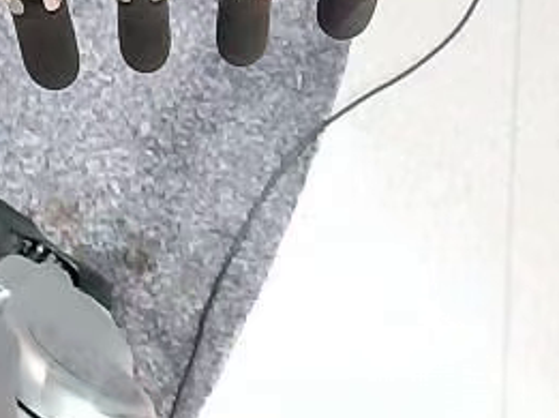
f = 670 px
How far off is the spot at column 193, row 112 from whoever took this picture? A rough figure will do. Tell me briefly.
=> Roughly 658 mm from the viewpoint.
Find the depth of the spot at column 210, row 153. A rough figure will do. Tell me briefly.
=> 659 mm, roughly.
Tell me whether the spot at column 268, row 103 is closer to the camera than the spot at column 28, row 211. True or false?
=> false
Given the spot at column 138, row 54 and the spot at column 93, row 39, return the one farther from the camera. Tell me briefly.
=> It's the spot at column 93, row 39.
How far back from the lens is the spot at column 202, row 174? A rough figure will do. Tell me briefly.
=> Depth: 654 mm.
